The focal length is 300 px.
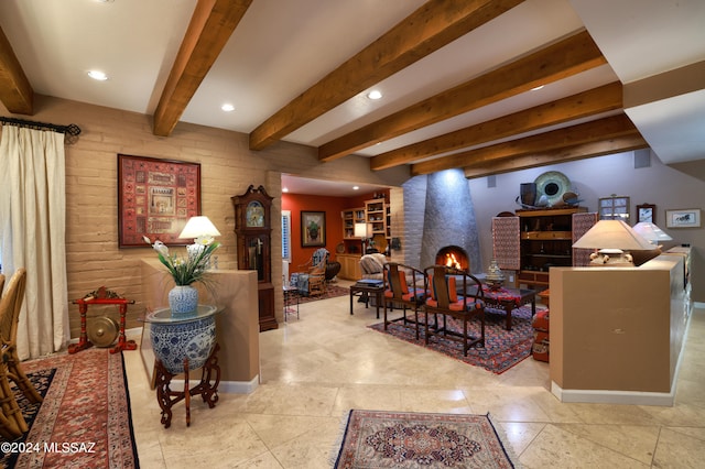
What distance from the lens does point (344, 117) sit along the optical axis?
3900 mm

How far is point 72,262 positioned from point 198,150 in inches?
76.9

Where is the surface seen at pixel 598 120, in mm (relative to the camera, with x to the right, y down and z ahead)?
(3522, -1631, 4309)

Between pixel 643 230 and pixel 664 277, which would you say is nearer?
pixel 664 277

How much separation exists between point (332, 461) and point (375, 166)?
5061mm

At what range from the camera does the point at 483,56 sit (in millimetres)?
2588

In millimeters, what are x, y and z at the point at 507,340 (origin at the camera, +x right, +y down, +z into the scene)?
(1880, 1291, 3658)

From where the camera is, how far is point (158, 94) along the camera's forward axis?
3.24 metres

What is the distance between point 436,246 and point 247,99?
16.8 feet

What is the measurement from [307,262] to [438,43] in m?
6.94

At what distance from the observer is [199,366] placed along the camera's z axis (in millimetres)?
2160

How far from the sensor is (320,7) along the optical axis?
77.3 inches

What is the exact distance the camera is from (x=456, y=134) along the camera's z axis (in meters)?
4.68

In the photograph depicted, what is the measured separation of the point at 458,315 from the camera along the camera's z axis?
3.29 m

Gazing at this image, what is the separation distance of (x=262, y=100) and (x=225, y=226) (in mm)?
1896

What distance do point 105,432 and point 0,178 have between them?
2804 mm

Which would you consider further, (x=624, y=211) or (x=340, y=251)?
(x=340, y=251)

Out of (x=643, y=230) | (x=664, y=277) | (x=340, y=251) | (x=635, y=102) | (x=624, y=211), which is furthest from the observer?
(x=340, y=251)

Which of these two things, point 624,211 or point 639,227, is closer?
point 639,227

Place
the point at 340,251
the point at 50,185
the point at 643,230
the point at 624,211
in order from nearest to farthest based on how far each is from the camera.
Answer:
the point at 50,185 → the point at 643,230 → the point at 624,211 → the point at 340,251

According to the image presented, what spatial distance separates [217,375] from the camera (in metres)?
2.32

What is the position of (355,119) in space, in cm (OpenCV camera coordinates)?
(4, -153, 401)

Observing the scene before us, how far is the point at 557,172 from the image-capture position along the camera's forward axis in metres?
6.37
